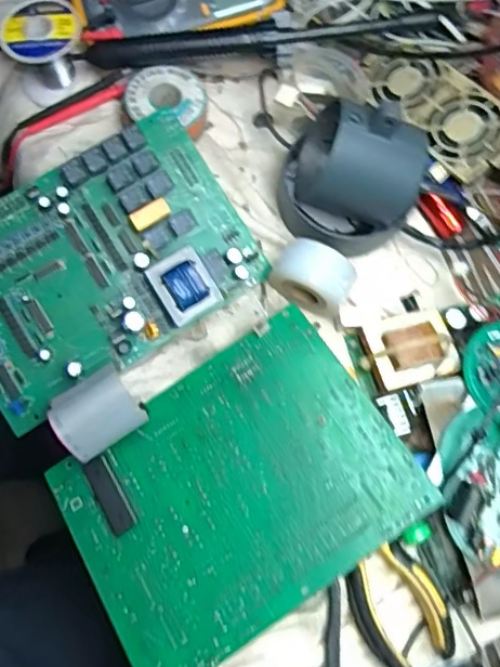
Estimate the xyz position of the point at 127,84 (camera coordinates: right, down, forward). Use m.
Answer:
(-0.105, -0.212, 0.485)

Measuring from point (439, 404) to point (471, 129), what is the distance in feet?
0.711

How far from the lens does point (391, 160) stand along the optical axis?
1.397ft

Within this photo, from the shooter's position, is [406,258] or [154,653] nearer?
[154,653]

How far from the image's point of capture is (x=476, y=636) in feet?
1.422

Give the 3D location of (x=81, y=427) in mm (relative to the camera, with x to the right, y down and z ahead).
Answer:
(-108, 58, 389)

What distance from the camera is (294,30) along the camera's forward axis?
48.2cm

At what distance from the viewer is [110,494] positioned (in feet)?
1.400

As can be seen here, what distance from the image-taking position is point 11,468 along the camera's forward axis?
679 mm

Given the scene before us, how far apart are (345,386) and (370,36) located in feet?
0.981

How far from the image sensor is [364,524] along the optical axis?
41.4cm

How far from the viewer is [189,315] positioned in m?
0.437

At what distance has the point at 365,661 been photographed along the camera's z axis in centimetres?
43.0

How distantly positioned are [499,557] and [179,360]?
24.0cm

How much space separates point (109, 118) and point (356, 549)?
0.373 m

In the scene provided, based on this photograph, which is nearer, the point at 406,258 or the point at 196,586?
the point at 196,586

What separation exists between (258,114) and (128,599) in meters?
0.388

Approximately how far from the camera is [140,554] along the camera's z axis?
42.1 cm

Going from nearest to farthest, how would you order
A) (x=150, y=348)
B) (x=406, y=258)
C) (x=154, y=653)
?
(x=154, y=653)
(x=150, y=348)
(x=406, y=258)

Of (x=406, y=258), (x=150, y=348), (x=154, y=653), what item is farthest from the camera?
(x=406, y=258)

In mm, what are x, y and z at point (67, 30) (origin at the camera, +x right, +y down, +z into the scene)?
(-144, -239, 439)

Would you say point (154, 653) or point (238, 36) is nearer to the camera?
point (154, 653)

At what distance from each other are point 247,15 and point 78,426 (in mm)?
368
